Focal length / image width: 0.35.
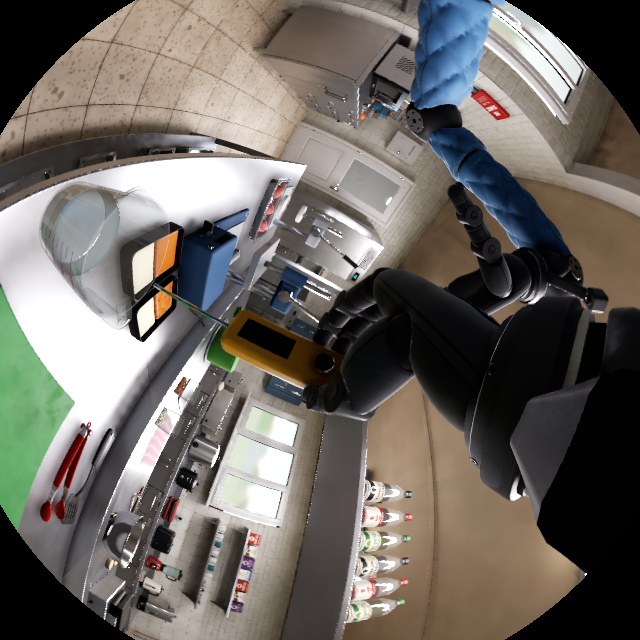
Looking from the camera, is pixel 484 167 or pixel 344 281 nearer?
pixel 484 167

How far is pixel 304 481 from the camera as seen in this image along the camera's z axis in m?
2.627

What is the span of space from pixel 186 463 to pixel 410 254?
4550mm

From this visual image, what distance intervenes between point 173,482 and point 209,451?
1.871 feet

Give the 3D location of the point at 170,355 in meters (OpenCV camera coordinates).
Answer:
(-0.540, 0.128, 0.672)

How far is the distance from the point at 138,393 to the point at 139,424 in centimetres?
9.7

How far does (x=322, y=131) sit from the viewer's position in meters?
2.483

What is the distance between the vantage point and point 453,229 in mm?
2450

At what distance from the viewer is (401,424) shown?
1862 mm

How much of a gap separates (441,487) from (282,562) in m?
2.388

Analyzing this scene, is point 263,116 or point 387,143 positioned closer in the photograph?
point 263,116

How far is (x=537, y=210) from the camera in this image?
152mm

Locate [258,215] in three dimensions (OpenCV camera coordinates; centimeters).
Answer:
(-26.5, -45.1, 86.4)

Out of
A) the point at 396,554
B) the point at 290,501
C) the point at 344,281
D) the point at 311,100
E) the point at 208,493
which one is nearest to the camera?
the point at 396,554

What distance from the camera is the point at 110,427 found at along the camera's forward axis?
35.4 cm

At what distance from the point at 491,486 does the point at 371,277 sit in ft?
0.413

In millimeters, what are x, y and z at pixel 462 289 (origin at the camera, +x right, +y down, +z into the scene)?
(154, -33, 205)

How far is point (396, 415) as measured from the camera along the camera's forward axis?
2002mm

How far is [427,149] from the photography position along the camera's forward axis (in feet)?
8.051

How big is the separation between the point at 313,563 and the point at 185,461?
7.454ft

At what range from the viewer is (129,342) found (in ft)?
1.260

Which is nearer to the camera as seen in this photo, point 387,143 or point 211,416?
point 211,416

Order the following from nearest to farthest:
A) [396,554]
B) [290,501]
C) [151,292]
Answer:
[151,292] < [396,554] < [290,501]
